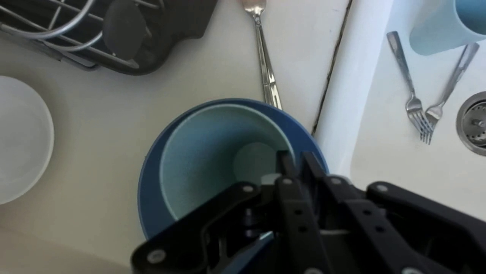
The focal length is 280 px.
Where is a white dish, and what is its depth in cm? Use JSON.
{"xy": [22, 140], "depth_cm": 31.5}
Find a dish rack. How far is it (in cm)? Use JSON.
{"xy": [125, 34], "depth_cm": 20.9}
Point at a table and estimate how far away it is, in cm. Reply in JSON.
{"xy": [94, 114], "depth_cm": 32.0}
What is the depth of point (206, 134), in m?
0.212
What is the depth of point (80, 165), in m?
0.317
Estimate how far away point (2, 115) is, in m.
0.316
